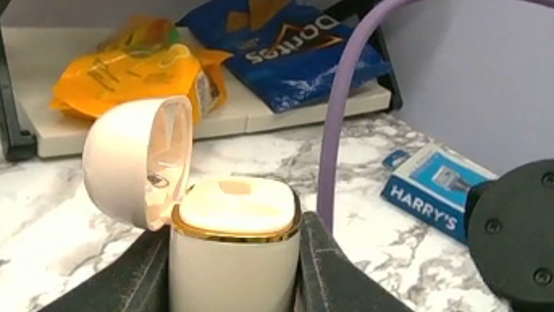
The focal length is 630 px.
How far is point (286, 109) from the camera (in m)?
0.734
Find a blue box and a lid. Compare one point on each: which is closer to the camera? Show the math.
Blue box: at (430, 183), depth ~ 67.0 cm
Lid: at (139, 143), depth ~ 10.6 cm
Compare the depths: 10.6 < 67.0
Closer: lid
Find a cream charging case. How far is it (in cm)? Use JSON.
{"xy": [233, 223], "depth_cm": 10.7}
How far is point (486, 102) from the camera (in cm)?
83.7
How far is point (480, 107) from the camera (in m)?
0.843
